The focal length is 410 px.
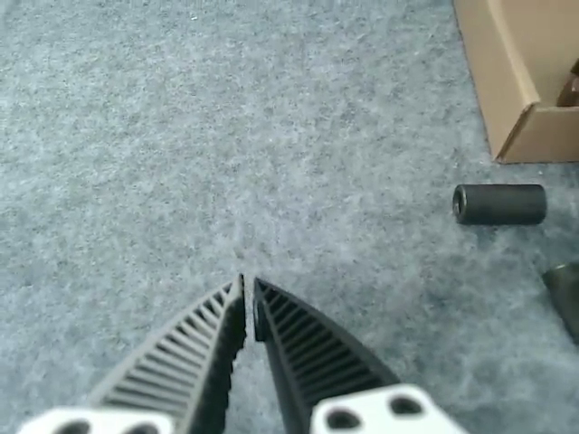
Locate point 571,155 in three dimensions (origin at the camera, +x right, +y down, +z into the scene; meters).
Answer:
(0.140, -0.032, 0.203)

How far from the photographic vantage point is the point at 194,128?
0.244 metres

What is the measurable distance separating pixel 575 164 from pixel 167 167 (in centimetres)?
21.7

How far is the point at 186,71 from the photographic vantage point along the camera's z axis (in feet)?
0.870

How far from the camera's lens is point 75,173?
9.39 inches

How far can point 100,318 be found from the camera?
19.8 cm

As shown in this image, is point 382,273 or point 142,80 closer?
point 382,273

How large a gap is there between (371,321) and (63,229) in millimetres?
169

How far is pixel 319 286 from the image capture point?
0.625ft

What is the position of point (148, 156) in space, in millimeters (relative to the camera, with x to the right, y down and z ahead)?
(-81, -37, 238)

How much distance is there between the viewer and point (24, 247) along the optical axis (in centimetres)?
22.0

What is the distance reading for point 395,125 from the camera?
231 millimetres

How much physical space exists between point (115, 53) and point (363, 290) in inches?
9.23

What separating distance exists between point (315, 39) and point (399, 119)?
8.3 centimetres

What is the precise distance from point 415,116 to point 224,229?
0.409 ft

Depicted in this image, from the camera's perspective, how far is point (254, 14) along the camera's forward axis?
11.14 inches

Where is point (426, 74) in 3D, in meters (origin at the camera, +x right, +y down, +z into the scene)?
(0.083, -0.087, 0.245)

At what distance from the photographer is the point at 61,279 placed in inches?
8.25

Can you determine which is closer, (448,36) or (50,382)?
(50,382)
